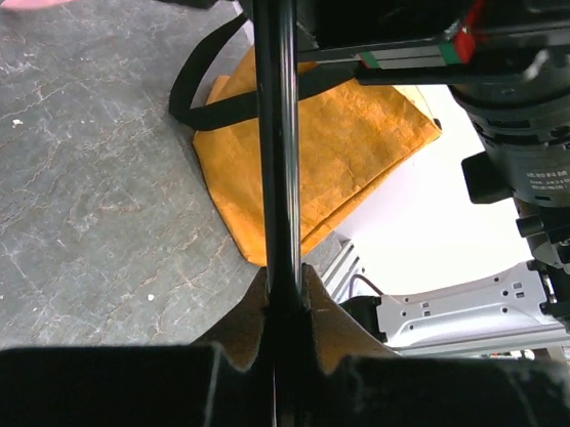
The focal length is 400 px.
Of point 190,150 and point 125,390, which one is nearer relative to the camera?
point 125,390

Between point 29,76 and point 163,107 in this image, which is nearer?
point 29,76

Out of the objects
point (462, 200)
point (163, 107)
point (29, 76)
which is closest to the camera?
point (29, 76)

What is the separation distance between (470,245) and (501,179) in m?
0.653

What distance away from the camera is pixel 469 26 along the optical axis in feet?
0.294

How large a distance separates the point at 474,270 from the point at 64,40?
78.6 cm

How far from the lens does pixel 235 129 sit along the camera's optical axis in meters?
0.497

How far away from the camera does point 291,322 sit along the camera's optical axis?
0.095 m

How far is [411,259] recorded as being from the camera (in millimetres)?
849

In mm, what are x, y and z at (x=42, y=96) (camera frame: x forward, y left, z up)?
(389, 232, 112)

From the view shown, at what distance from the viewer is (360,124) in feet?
1.492

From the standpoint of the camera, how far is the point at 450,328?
0.469 meters

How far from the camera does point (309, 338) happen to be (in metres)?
0.084

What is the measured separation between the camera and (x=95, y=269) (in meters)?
0.379

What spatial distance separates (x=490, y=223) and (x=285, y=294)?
76.0 cm

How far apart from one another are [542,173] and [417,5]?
9.9cm

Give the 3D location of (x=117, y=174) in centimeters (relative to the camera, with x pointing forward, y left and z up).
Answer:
(43.2, 17.8, 4.1)

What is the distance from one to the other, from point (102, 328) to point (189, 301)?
0.109 m

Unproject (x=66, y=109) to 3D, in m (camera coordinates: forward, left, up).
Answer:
(0.405, 0.218, 0.104)

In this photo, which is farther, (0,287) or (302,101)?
(302,101)

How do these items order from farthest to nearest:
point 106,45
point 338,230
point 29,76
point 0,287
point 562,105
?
1. point 338,230
2. point 106,45
3. point 29,76
4. point 0,287
5. point 562,105

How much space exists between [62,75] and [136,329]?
10.56 inches

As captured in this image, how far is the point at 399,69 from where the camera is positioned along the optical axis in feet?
0.355
